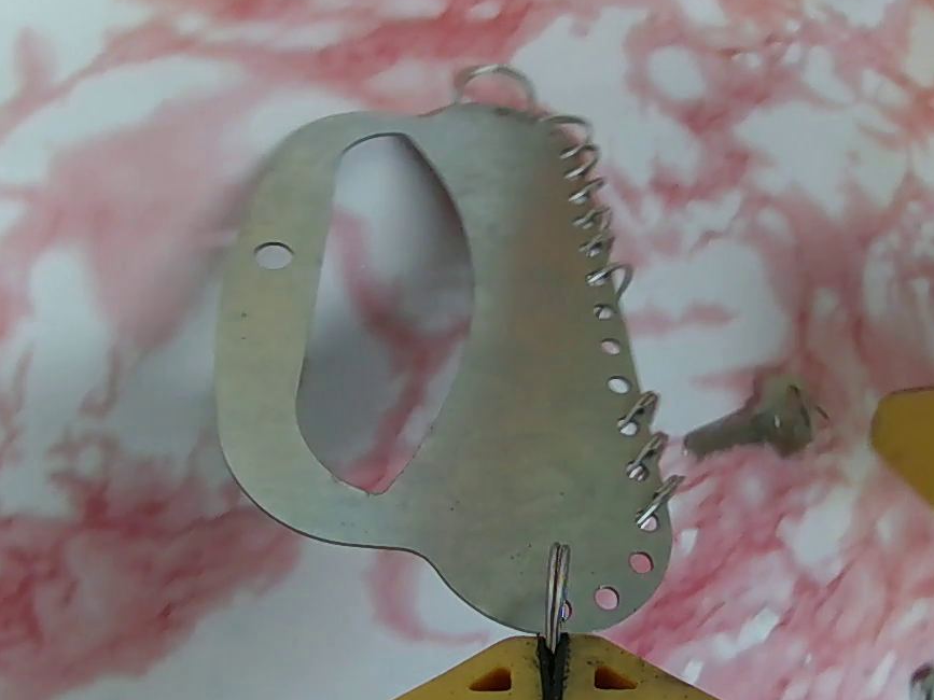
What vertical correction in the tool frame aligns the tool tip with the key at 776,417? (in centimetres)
Down by 4.9 centimetres.
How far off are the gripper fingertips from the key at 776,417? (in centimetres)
15.0 centimetres.
